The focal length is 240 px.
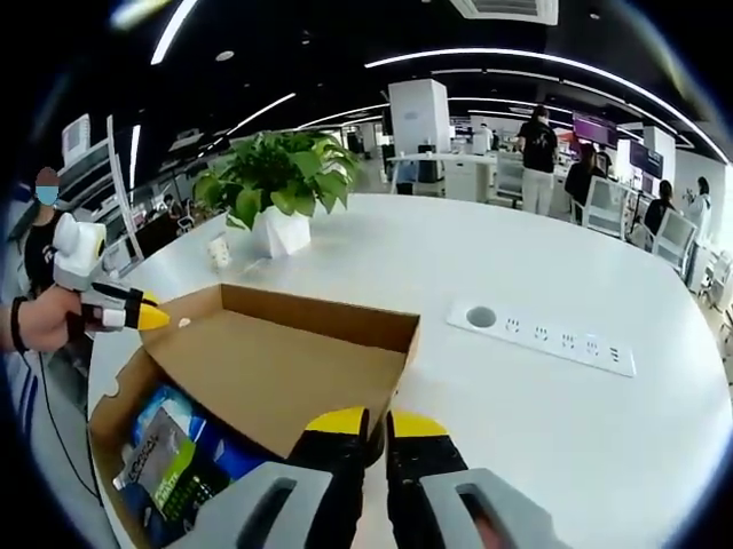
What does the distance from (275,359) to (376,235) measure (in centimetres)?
43.0

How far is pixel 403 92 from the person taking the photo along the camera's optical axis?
12.382 feet

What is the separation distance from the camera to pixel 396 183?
3785mm

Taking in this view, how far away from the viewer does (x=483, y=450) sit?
16.6 centimetres

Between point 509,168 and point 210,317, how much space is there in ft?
9.750

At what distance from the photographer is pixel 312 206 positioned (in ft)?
1.555

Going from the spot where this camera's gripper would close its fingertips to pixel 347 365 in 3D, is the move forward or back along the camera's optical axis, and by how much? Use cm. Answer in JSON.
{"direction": "forward", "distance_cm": 8.1}

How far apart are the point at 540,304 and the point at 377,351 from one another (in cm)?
26.2

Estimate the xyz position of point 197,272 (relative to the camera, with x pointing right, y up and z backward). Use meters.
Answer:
(-0.509, 0.063, -0.553)

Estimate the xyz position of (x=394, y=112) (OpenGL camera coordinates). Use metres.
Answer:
(0.398, 3.947, -4.144)

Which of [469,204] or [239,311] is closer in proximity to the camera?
[239,311]

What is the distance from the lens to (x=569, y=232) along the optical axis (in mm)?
523

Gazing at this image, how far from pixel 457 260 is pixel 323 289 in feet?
0.823

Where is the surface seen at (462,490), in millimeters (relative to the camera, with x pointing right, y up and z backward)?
(25, -56, -49)

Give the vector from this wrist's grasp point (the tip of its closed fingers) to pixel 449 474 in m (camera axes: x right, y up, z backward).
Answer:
(0.011, 0.001, 0.072)

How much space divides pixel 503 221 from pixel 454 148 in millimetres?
4925

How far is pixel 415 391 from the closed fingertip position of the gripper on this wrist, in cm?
11.4

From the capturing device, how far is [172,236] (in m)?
1.884

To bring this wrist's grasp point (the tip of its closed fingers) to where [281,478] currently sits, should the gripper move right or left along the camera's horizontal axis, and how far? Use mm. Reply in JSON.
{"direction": "left", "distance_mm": 39}

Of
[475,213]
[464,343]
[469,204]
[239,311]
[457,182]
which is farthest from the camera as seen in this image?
[457,182]

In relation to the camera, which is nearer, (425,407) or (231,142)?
(425,407)

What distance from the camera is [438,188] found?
4105mm

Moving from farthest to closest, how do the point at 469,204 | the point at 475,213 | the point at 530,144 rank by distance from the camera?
the point at 530,144, the point at 469,204, the point at 475,213

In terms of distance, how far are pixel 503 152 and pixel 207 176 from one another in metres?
2.880

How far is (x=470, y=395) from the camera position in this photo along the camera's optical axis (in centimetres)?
21.6

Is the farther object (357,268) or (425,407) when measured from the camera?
(357,268)

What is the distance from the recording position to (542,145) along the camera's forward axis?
1.602 m
